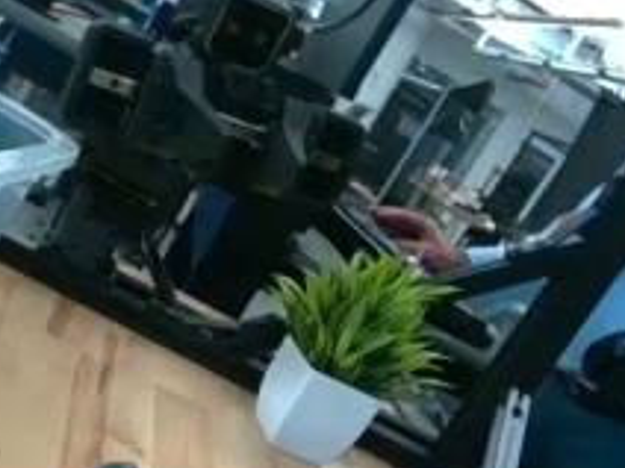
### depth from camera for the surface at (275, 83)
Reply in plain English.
It's roughly 60.9 cm from the lens.

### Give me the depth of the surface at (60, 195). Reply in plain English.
It's 73.6 cm away.

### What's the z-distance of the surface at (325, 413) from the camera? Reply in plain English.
I'd estimate 66.4 cm.

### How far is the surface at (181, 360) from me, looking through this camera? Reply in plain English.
Estimated at 72.8 cm.

